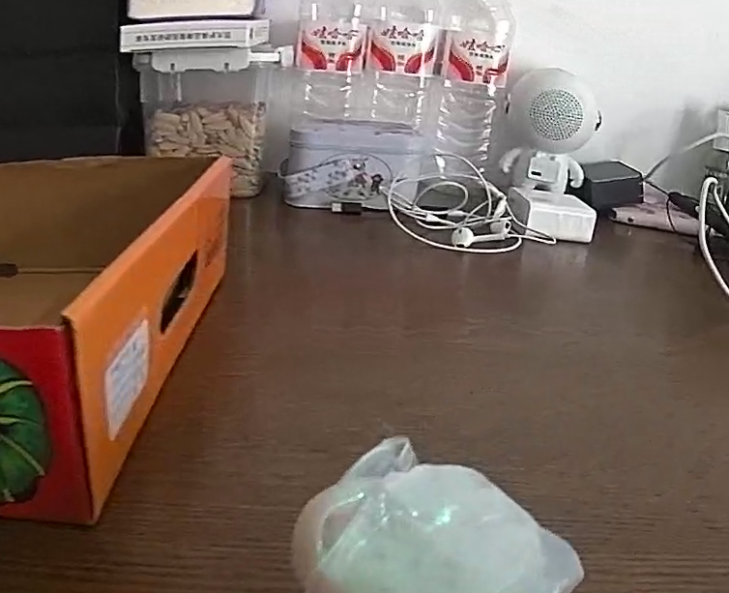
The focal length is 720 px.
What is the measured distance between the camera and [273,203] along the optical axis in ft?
1.887

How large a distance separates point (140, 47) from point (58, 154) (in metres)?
0.128

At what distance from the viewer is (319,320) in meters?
0.367

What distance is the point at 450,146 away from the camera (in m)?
0.636

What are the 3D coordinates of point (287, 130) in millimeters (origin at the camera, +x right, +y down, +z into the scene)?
(-66, -146, 610)

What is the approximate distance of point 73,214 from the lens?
15.63 inches

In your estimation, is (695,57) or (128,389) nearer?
(128,389)

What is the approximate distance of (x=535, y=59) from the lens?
2.133 ft

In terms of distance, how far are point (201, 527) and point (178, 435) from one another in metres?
0.055

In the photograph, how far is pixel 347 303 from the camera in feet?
1.287

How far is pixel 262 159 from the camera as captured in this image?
59.0 cm

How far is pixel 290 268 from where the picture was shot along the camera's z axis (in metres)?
0.438

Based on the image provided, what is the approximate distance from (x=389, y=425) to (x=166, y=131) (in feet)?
1.249

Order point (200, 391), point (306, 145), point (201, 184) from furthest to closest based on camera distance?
point (306, 145) → point (201, 184) → point (200, 391)

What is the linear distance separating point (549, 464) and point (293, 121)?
422 millimetres

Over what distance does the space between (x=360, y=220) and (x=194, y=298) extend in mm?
231

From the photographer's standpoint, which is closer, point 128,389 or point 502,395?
point 128,389

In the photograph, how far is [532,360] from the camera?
1.135ft

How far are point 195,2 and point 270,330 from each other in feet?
1.004

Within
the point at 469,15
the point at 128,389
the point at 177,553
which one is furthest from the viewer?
the point at 469,15

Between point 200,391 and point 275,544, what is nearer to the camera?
point 275,544

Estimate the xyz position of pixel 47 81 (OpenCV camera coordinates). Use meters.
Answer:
(-0.261, -0.193, 0.548)

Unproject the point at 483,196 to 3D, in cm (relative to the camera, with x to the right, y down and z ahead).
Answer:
(9.6, -8.4, 58.7)
